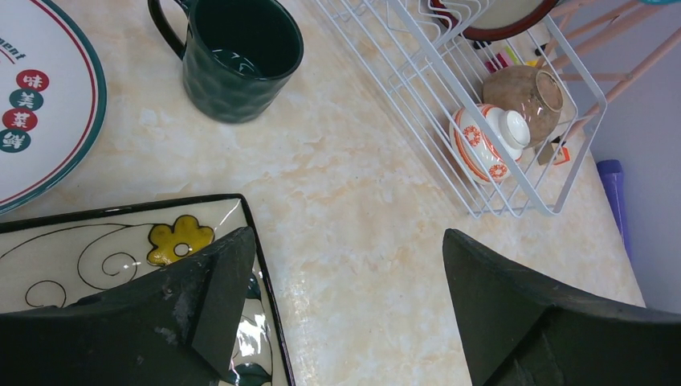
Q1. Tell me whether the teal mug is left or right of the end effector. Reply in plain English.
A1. The teal mug? left.

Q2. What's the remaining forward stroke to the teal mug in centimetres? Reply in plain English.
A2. Something like 24.6 cm.

